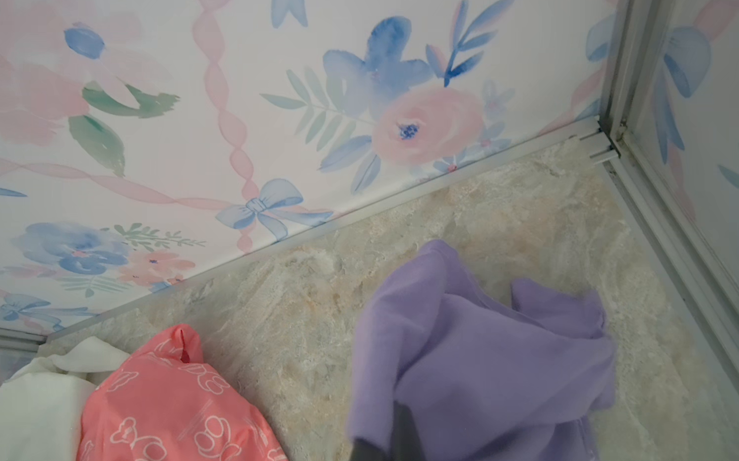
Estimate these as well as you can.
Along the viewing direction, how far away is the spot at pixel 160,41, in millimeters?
About 318 millimeters.

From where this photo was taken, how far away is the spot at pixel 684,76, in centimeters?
About 31 centimeters.

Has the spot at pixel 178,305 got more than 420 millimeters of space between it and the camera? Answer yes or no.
Yes.

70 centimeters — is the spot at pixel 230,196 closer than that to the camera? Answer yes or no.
Yes.

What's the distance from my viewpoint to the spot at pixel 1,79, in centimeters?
About 33 centimeters.

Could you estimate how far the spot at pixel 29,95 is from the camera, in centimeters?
About 35 centimeters.

